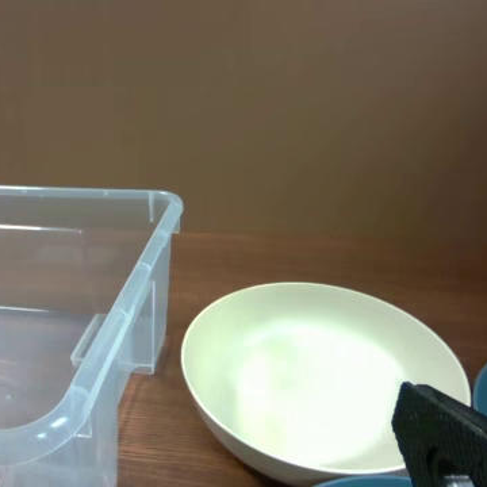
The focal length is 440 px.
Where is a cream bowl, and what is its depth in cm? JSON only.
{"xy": [303, 352], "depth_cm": 39.4}
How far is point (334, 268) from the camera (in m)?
0.535
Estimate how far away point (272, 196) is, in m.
0.606
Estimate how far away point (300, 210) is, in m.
0.610
